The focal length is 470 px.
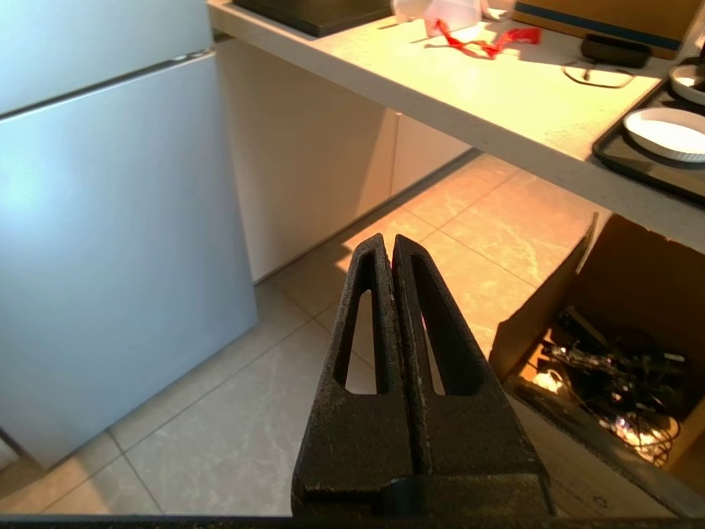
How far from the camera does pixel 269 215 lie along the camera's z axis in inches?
50.84

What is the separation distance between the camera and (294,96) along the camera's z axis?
113.5 cm

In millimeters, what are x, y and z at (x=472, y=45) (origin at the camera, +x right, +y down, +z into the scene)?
(189, -349, 753)

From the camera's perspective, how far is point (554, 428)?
875 mm

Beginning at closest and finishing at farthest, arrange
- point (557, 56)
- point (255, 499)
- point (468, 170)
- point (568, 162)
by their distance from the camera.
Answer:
1. point (568, 162)
2. point (557, 56)
3. point (255, 499)
4. point (468, 170)

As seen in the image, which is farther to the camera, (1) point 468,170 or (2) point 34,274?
(1) point 468,170

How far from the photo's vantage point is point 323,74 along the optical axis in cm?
72.9

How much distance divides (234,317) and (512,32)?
934 millimetres

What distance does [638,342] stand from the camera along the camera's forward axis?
1258 millimetres

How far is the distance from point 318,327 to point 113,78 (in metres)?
0.861

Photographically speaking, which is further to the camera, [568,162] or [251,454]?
[251,454]

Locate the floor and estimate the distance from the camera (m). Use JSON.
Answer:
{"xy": [231, 440], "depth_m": 1.160}

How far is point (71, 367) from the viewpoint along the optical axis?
3.200 ft

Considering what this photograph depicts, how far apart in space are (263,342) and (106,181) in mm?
676

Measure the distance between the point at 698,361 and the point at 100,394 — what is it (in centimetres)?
145.4

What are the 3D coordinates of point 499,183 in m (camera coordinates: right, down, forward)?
(0.599, -0.335, 1.956)

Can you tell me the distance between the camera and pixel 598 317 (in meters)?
1.309

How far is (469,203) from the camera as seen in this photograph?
6.085ft
